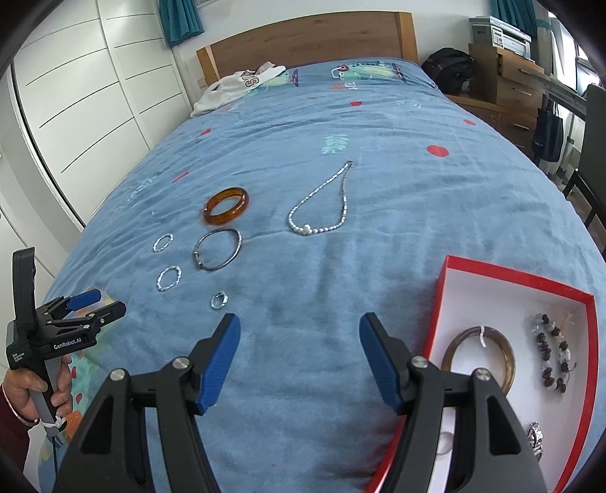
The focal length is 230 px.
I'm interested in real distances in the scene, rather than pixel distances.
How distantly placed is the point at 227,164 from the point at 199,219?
0.171 metres

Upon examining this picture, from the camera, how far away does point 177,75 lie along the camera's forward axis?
4.264ft

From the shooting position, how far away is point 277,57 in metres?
1.180

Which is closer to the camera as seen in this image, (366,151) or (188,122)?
(366,151)

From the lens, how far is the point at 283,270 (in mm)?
236

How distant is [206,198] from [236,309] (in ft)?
0.764

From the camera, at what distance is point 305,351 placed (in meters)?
0.177

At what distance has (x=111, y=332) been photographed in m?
0.234

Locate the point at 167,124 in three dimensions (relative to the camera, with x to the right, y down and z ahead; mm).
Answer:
(-986, -969, 1322)

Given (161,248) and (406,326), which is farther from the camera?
(161,248)

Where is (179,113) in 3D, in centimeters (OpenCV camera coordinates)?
(-97.3, -114.2, 143.7)

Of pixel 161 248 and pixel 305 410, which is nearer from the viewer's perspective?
pixel 305 410

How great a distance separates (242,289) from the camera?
23.3 cm

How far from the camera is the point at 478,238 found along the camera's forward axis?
208 millimetres

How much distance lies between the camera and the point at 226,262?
26.5 centimetres

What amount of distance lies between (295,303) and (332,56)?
5.455ft

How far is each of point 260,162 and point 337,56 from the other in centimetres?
138.1

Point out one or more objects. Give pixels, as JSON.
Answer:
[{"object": "red box", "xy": [447, 273]}, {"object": "bead bracelet", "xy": [553, 354]}, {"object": "black bag", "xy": [448, 70]}, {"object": "brown bangle", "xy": [478, 357]}, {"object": "ring", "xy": [219, 299]}]
